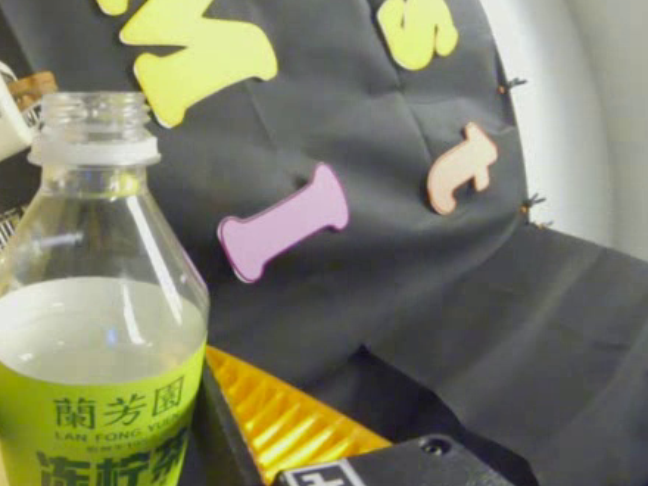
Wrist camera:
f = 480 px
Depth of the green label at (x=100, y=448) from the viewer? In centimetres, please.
about 9.5 centimetres
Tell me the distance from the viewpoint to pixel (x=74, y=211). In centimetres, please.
about 9.3 centimetres
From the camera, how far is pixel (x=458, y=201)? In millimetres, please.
about 1192 millimetres
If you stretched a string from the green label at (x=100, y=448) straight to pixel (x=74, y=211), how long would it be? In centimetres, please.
about 6.7 centimetres
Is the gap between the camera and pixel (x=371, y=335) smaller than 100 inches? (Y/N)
Y
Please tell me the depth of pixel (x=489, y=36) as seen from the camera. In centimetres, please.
about 111.9 centimetres
